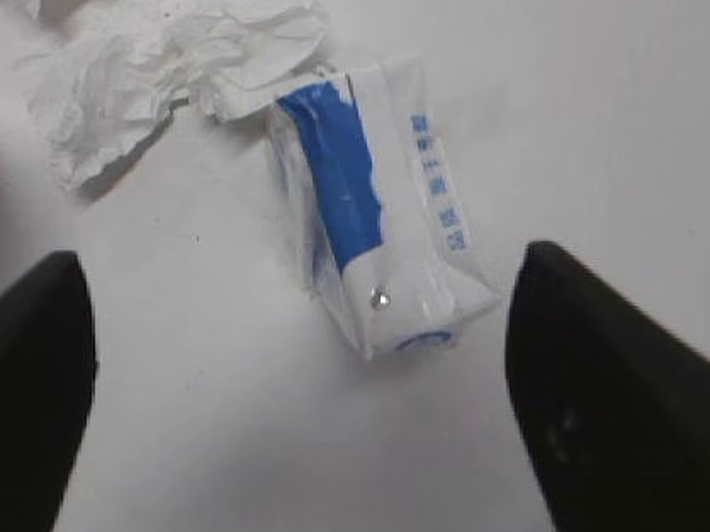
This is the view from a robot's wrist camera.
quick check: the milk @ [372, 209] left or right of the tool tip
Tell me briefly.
Right.
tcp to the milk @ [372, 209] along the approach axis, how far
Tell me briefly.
Close to 65 mm.
